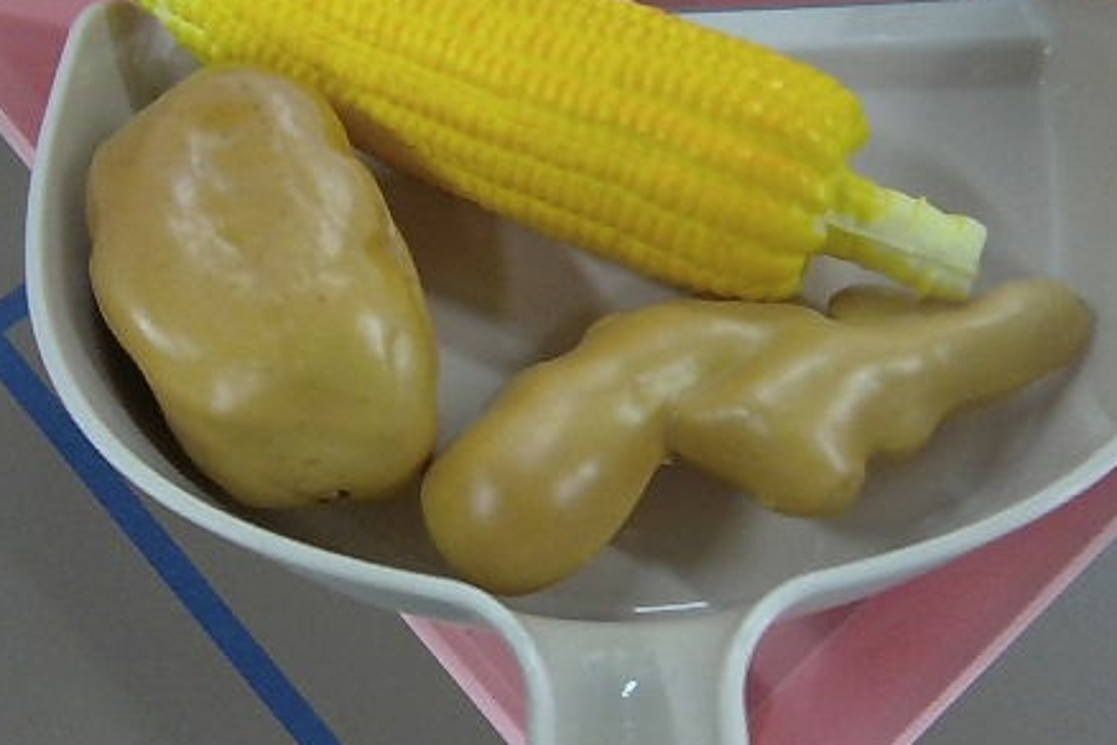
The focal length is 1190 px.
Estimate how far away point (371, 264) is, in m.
0.182
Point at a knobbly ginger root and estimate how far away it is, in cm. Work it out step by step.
Position in the image: (776, 396)
Opposite edges: (424, 491), (1090, 319)
Span in pixels = sqrt((1090 - 424)**2 + (491 - 319)**2) = 688 px
True span ~ 11.7 cm
Depth = focal length * true span / span in pixels = 1190 * 11.7 / 688 = 20.2 cm
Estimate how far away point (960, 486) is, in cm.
20.3
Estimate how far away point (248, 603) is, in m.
0.385
